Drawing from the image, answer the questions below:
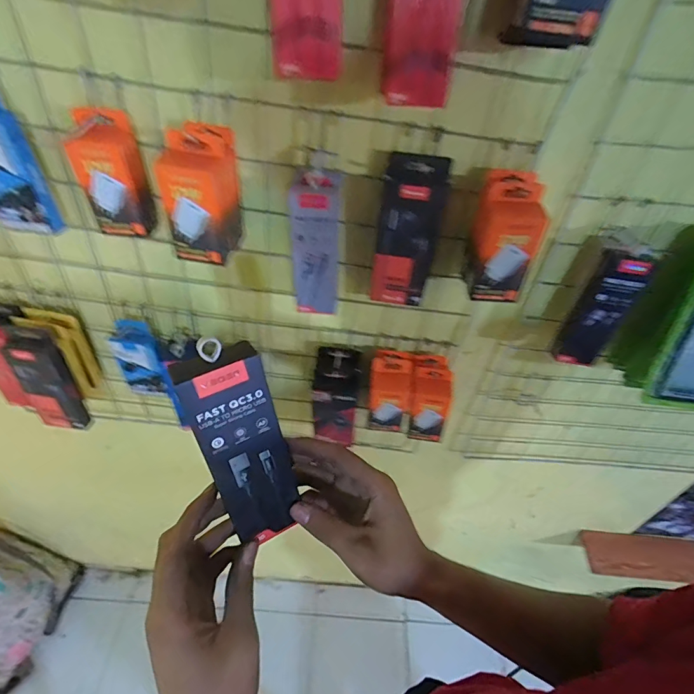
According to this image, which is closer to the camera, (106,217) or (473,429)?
(106,217)

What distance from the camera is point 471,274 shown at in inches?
18.93

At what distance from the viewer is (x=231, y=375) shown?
9.52 inches

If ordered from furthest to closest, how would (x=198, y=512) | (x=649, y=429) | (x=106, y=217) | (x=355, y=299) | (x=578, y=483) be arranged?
(x=578, y=483)
(x=649, y=429)
(x=355, y=299)
(x=106, y=217)
(x=198, y=512)

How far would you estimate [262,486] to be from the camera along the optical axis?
28.2 centimetres

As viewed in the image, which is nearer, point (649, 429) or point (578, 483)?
point (649, 429)

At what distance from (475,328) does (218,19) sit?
1.532 ft

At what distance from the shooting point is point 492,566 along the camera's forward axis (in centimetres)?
120.4

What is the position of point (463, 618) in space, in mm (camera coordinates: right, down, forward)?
(99, 230, 343)

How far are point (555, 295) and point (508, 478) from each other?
0.476 metres

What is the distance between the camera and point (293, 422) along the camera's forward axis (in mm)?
782

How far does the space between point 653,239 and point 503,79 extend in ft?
1.012

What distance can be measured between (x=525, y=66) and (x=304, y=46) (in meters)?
0.214

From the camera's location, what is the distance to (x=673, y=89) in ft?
1.324

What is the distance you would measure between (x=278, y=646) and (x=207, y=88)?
1323 mm

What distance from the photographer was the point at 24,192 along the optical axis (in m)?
0.455

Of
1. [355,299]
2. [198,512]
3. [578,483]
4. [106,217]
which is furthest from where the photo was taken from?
[578,483]

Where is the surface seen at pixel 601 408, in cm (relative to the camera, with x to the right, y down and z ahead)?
(44.2, 10.7, 70.4)

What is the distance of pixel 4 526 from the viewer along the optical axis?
1.168 metres

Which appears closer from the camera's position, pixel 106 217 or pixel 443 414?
pixel 106 217

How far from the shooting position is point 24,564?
1114mm

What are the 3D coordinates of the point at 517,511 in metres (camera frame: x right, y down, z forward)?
(0.412, 0.396, 0.978)

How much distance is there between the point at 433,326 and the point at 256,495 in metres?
0.402
